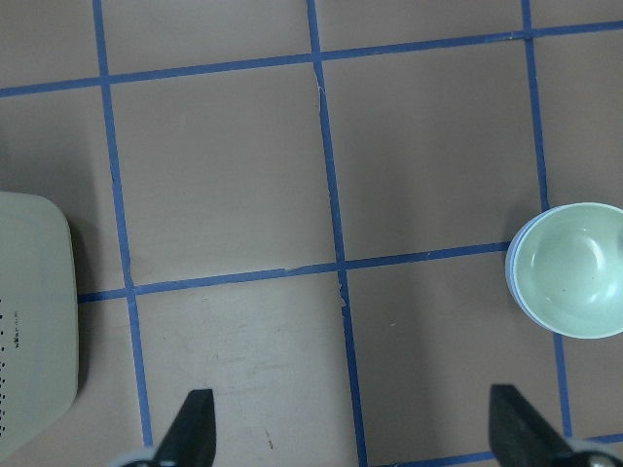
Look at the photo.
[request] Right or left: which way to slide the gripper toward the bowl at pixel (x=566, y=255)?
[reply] Right, that's it.
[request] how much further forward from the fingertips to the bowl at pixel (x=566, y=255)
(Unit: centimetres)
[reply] Roughly 35.5 centimetres ahead of the tips.
